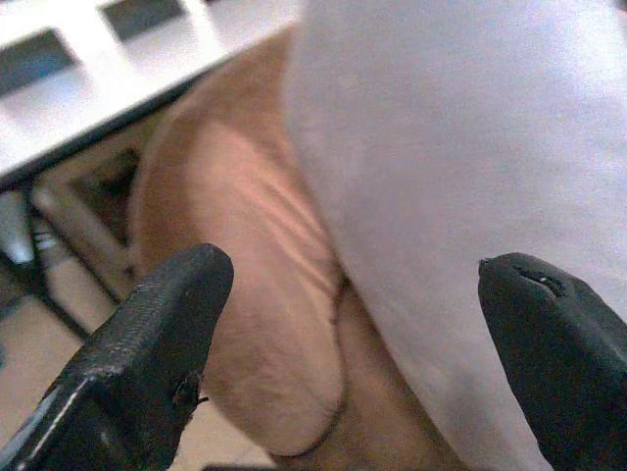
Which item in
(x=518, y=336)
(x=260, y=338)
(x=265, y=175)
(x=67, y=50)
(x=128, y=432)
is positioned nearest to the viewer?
(x=128, y=432)

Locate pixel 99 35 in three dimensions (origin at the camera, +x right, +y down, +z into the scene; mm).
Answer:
(-592, -548, 1064)

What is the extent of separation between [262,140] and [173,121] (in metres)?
0.132

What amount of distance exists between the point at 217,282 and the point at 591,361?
0.243 feet

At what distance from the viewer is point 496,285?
0.309ft

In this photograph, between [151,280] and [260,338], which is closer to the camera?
[151,280]

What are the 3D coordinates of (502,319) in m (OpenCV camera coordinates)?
(0.042, 0.019, 0.090)

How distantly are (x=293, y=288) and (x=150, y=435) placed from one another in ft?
1.426

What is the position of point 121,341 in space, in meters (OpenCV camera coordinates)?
(-0.030, 0.016, 0.061)

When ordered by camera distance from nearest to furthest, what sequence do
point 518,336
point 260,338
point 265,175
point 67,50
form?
point 518,336, point 260,338, point 265,175, point 67,50

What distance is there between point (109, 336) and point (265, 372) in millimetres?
383

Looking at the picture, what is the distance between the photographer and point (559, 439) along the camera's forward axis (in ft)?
0.233

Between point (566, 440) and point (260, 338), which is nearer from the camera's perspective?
point (566, 440)

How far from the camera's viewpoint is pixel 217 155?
1.753 ft

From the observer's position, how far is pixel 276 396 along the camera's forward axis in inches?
16.93

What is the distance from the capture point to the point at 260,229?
20.14 inches

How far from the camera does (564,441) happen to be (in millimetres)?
70

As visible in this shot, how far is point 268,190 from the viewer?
558 millimetres

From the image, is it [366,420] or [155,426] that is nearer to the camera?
[155,426]

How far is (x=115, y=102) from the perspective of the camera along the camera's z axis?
0.667 m

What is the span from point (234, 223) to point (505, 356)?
425mm

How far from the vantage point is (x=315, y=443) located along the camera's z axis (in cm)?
51.2

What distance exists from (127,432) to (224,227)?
423mm
